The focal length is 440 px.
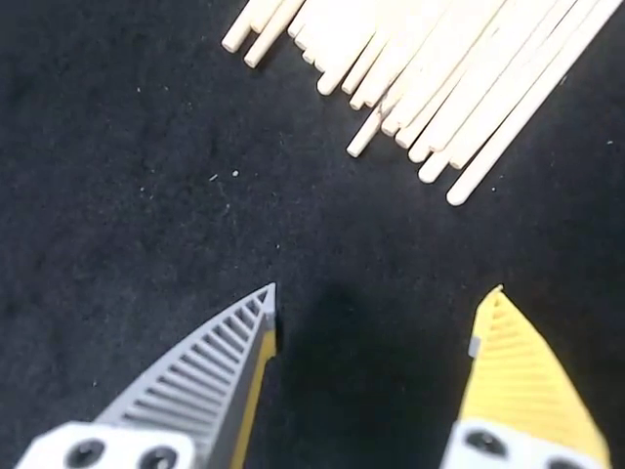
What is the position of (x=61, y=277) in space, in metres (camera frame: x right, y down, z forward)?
(-0.084, 0.017, 0.156)

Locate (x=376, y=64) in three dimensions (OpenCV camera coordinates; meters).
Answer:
(0.025, -0.055, 0.150)

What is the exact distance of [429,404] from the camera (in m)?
0.136

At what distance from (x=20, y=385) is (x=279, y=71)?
14.0 cm

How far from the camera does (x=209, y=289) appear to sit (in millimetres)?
149

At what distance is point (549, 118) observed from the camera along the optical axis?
0.146 m

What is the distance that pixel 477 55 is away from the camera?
146 millimetres

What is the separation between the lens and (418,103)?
0.146 meters

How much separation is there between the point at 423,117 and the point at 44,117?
138 millimetres

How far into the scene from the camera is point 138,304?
151 millimetres

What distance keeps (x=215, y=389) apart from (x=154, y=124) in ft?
0.348

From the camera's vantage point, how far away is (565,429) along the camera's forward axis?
0.081 m

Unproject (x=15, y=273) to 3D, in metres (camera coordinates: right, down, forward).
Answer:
(-0.101, 0.016, 0.158)

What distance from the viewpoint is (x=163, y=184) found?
0.515ft

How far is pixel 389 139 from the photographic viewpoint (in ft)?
0.493

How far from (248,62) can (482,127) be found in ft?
0.272

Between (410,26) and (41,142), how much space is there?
139 millimetres

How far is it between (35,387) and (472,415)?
0.139 meters
